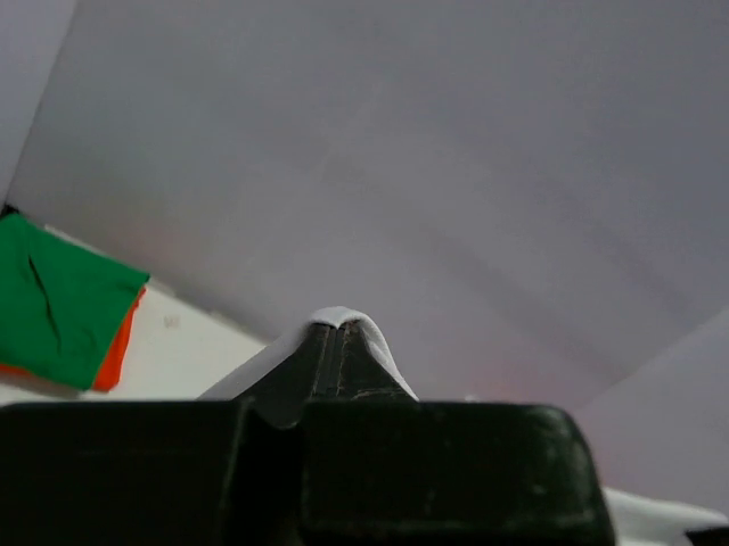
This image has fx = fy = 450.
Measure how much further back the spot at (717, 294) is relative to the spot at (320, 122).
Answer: 212 millimetres
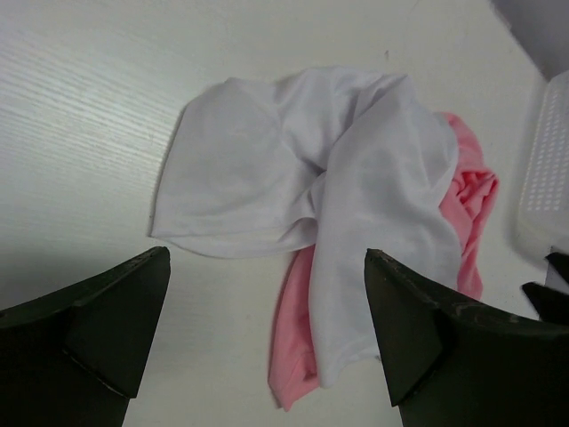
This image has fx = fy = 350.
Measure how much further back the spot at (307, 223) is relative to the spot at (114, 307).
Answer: 225 millimetres
